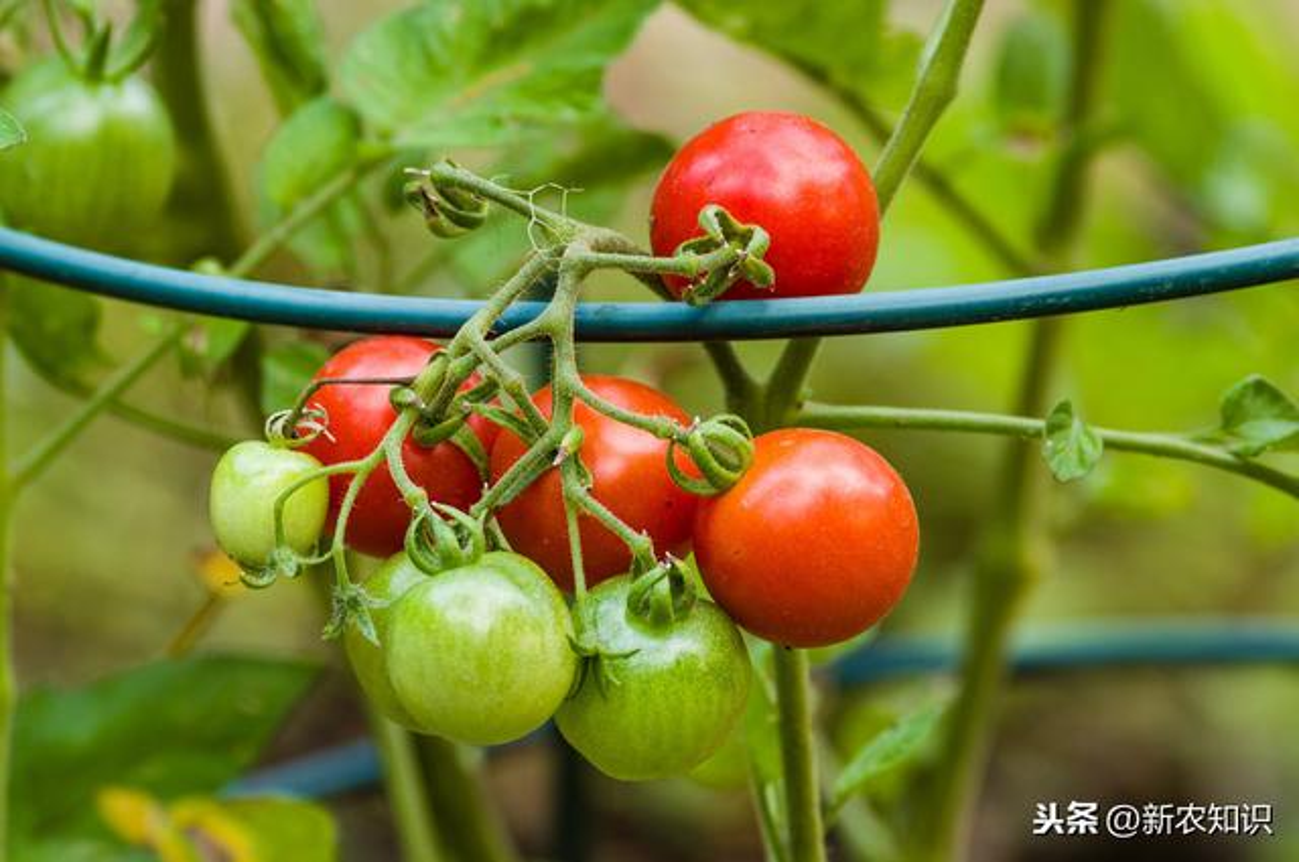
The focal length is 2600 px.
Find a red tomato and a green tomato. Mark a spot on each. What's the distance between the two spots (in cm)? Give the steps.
Red tomato: pixel (776, 199), depth ≈ 34.5 cm
Green tomato: pixel (656, 688), depth ≈ 32.8 cm
Difference across the image ≈ 6.5 cm
Depth difference = 34.5 − 32.8 = 1.7 cm
Distance = √(difference across the image² + depth difference²) = √(6.5² + 1.7²) = 6.7 cm
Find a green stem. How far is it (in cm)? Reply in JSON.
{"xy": [90, 410], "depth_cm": 43.3}
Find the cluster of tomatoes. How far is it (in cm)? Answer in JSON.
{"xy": [632, 619], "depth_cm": 32.9}
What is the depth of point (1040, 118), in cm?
56.8
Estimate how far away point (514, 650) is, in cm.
31.7
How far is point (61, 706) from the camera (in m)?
0.502
